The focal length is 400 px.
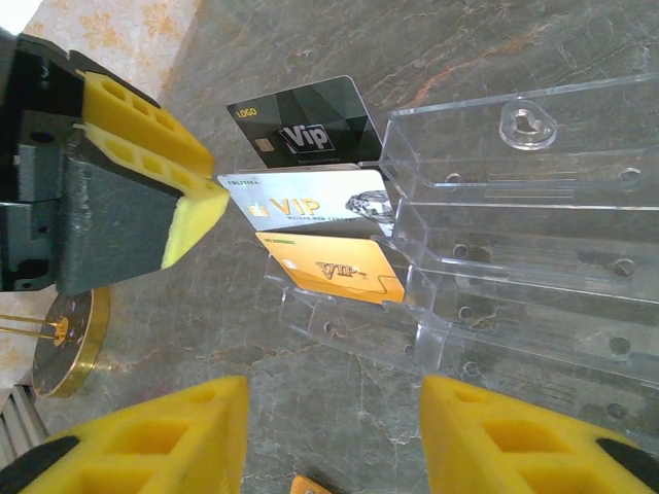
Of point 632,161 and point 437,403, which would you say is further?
point 632,161

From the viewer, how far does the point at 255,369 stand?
0.301m

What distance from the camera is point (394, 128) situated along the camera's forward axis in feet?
0.552

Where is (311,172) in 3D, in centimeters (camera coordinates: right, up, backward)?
(-1.0, 3.1, -17.7)

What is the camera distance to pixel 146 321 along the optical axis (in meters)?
0.422

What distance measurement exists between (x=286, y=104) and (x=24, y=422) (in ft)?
1.988

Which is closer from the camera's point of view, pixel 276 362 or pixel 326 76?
pixel 276 362

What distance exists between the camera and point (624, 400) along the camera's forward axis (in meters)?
0.166

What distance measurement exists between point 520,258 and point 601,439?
158 millimetres

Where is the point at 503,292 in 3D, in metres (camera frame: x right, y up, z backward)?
(0.088, -0.026, -0.209)

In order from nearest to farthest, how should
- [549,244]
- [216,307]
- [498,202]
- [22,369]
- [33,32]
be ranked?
[549,244] → [498,202] → [216,307] → [33,32] → [22,369]

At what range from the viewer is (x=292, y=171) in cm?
18.2

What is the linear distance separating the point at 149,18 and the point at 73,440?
0.743 meters

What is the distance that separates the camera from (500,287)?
21.1 cm

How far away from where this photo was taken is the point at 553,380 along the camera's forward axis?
0.183m

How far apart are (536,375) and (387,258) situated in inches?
3.51

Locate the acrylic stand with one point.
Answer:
[514, 206]

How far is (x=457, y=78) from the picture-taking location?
0.273 m
